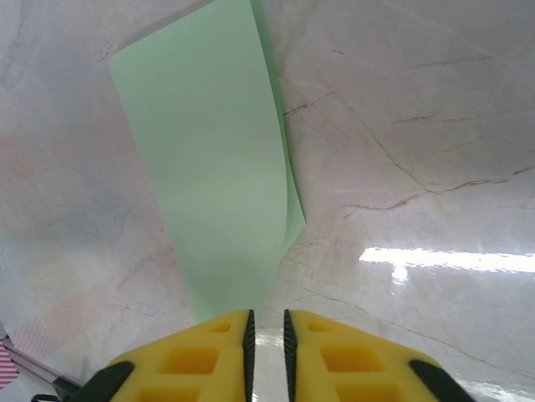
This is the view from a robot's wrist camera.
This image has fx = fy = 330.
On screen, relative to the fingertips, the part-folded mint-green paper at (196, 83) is higher.
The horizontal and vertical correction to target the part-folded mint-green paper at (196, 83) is 34 mm to the left and 54 mm up.
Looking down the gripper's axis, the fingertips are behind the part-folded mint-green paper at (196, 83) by 99 mm.
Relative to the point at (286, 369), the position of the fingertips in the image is higher.
